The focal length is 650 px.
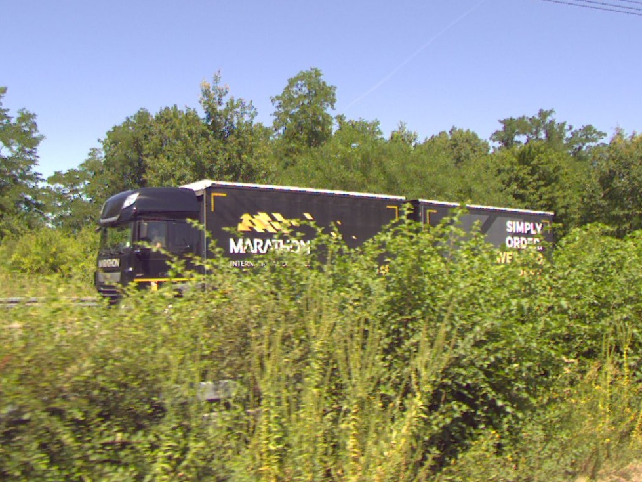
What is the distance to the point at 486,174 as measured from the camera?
43.9 m

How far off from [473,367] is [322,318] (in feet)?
3.32

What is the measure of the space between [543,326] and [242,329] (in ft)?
6.90

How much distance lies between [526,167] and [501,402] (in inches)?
1854

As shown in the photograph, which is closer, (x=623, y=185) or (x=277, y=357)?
(x=277, y=357)

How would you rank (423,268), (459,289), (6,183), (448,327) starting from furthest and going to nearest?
(6,183) > (423,268) > (459,289) > (448,327)

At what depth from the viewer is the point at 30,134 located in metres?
35.7

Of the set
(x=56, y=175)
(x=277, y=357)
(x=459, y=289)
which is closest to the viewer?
(x=277, y=357)

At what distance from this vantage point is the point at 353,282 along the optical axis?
4553mm

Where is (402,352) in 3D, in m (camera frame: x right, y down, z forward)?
(0.53, 0.72, 4.46)

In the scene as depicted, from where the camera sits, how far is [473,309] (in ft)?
16.1

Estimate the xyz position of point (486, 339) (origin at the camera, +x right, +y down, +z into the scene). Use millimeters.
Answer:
(963, 562, 4060)

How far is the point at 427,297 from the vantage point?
15.3 ft

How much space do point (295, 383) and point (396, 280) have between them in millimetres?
2061

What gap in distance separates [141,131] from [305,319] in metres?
59.0

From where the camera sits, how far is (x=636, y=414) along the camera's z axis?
17.7ft

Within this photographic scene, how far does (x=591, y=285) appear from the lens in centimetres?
561

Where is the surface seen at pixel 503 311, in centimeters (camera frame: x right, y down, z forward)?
(123, 47, 476)

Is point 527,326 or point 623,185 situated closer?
point 527,326

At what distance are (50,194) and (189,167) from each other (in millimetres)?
25884

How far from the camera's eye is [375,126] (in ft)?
132

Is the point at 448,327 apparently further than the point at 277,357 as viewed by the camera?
Yes

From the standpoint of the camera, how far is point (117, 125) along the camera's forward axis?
59826 millimetres
